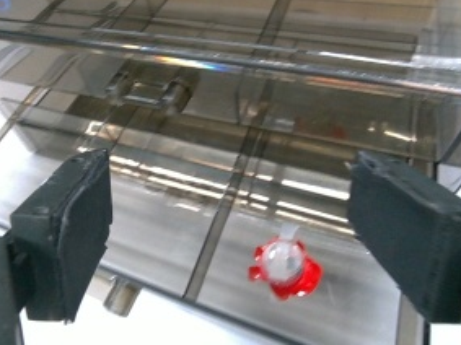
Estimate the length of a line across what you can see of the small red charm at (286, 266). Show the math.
Real span ≈ 2.0 cm
Edge pixels: (272, 288), (302, 243)
Span in the image = sqrt((302 - 272)^2 + (288 - 243)^2) = 54 px
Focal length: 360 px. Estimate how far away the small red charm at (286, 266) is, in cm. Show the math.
Distance from the camera = focal length * real span / span in the image = 360 * 2.0 / 54 = 13.3 cm
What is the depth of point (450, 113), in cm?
10.2
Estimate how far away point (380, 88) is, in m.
0.102
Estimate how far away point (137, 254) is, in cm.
19.2
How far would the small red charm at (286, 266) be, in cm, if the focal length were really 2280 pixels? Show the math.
Distance from the camera = focal length * real span / span in the image = 2280 * 2.0 / 54 = 84.4 cm
